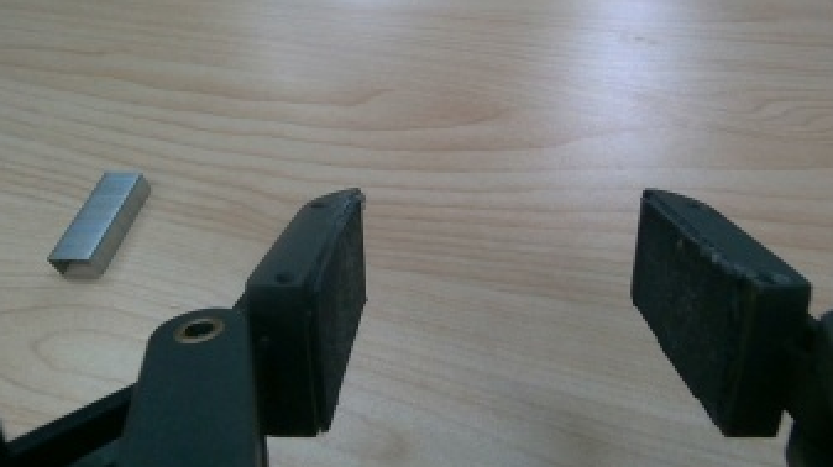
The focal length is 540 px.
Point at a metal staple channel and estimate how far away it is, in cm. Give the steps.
Pixel: (82, 253)
Edges: (69, 275), (136, 174)
Size in the image = √((136 − 69)² + (275 − 174)²) = 121 px
Real size ≈ 3.7 cm
Depth = focal length × real size / size in the image = 540 × 3.7 / 121 = 16.5 cm
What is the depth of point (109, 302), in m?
0.15
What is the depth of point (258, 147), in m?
0.20
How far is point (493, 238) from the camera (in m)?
0.17
